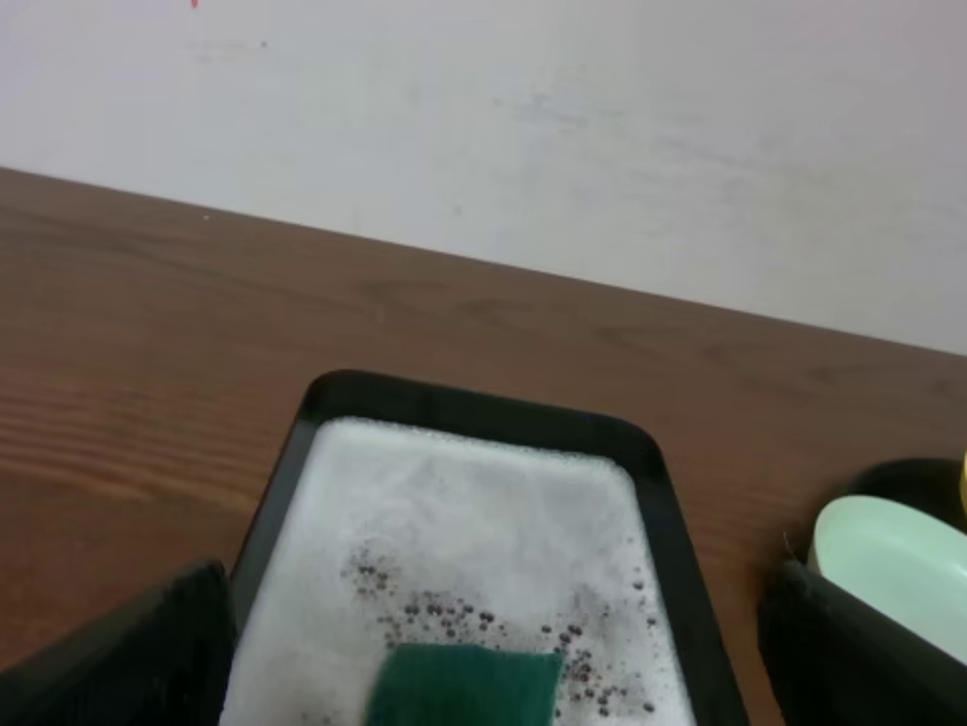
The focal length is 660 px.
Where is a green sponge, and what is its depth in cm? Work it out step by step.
Position in the image: (446, 684)
Endpoints: (377, 684), (557, 684)
Size in the image = 557 − 377 = 180 px
Actual size ≈ 6.4 cm
Depth = focal length × actual size ÷ size in the image = 660 × 6.4 ÷ 180 = 23.5 cm
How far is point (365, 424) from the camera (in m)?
0.345
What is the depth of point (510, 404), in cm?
35.1
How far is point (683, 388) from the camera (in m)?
0.494
